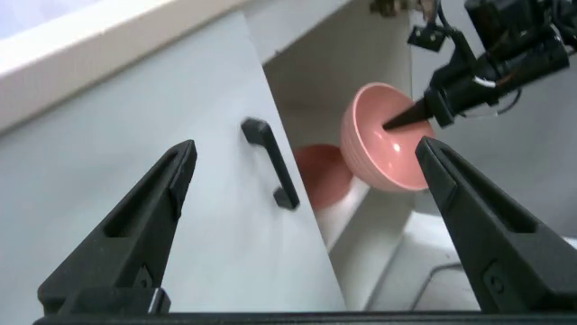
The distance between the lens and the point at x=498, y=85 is 349 mm.
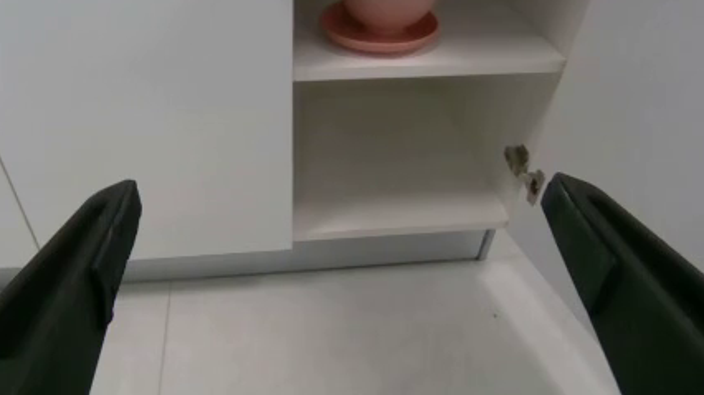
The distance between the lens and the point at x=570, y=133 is 779 mm.
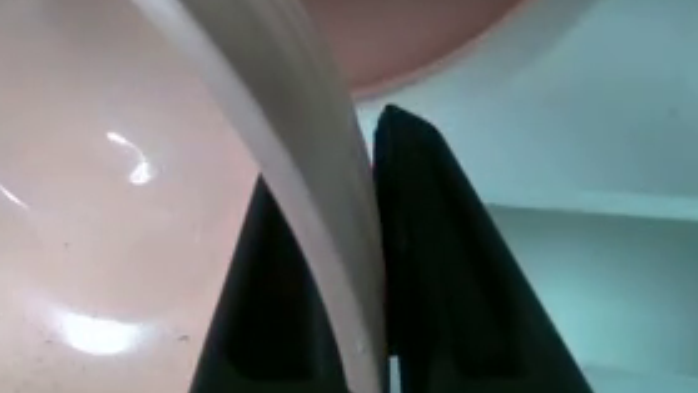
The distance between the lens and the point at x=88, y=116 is 150 mm.
